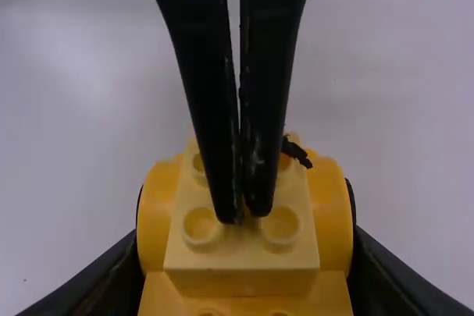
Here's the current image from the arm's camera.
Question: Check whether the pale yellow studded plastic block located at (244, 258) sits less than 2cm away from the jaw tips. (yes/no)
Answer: no

